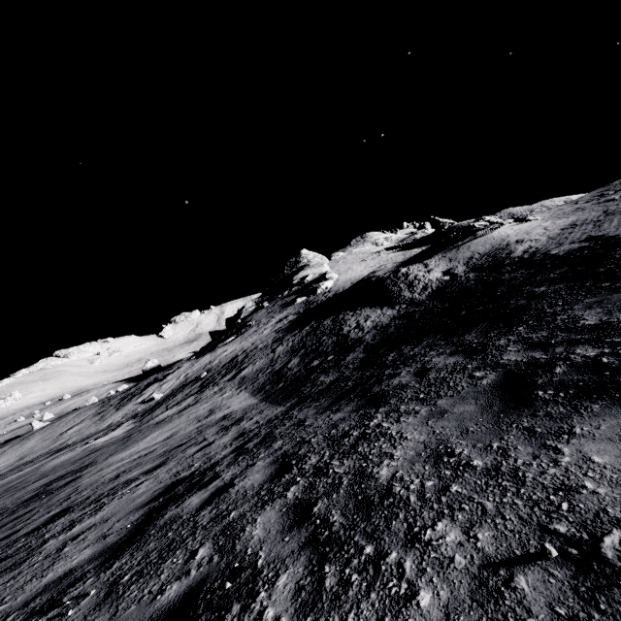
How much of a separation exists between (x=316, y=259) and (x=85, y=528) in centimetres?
6858

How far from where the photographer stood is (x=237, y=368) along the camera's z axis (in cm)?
2294

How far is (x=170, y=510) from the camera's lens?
4.51 meters

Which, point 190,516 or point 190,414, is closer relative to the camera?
point 190,516

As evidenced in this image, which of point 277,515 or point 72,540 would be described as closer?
point 277,515

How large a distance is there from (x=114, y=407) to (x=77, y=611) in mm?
32209

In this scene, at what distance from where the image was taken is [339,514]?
2625mm

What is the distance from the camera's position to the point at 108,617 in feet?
8.29

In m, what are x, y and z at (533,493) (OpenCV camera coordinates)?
(1.41, 1.16, 1.97)

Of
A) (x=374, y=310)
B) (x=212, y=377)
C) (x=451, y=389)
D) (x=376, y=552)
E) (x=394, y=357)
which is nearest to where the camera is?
(x=376, y=552)

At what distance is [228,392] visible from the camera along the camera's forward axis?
17.1m

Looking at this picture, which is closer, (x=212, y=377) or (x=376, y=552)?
(x=376, y=552)

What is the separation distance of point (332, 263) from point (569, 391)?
6863cm

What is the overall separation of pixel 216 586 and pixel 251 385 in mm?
14504

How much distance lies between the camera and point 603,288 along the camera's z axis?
6102mm

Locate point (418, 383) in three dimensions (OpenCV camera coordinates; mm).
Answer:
(1895, 1283, 5438)

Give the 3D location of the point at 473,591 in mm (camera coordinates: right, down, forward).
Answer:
(796, 1376, 1521)

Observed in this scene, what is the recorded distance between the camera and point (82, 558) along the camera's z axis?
408cm

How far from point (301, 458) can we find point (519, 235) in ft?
70.1

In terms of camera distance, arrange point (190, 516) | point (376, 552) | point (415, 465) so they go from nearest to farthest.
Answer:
point (376, 552) → point (415, 465) → point (190, 516)

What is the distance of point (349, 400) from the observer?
6.61m

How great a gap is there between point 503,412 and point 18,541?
333 inches

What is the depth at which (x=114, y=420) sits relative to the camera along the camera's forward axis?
82.5 feet
